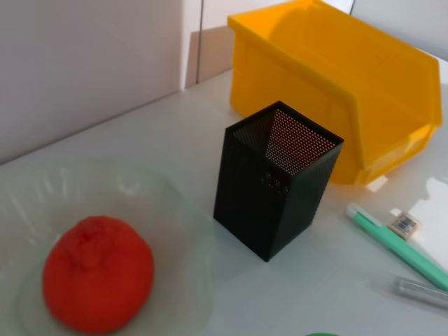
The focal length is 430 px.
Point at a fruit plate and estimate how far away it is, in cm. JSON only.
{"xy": [178, 209], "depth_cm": 36.6}
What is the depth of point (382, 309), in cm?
36.1
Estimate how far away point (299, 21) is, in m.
0.535
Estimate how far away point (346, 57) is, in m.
0.516
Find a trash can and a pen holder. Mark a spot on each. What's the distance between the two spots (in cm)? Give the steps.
Trash can: at (336, 84), depth ≈ 38.7 cm
Pen holder: at (276, 178), depth ≈ 32.3 cm
Offset across the image ≈ 10.5 cm
Depth offset = 38.7 − 32.3 = 6.4 cm
Distance = √(offset across the image² + depth offset²) = √(10.5² + 6.4²) = 12.3 cm
